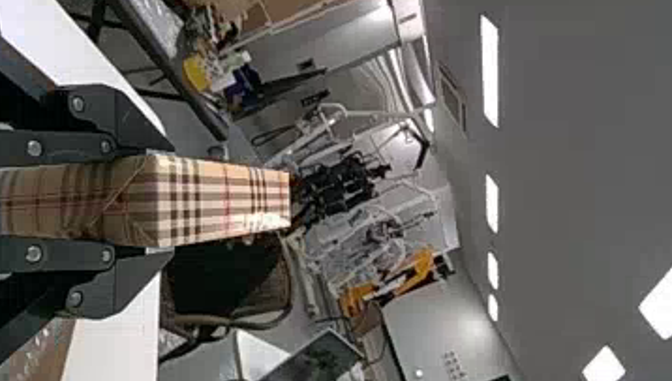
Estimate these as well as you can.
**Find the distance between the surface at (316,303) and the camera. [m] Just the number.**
4.79

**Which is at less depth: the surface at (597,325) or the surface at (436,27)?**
surface at (597,325)

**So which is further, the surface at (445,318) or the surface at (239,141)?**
surface at (445,318)

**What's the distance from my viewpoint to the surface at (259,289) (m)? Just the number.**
1.56

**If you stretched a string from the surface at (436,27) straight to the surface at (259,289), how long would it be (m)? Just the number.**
4.55

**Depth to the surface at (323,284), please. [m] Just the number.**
5.48

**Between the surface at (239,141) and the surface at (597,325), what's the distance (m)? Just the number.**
4.16

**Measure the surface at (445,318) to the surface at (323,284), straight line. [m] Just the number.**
4.71

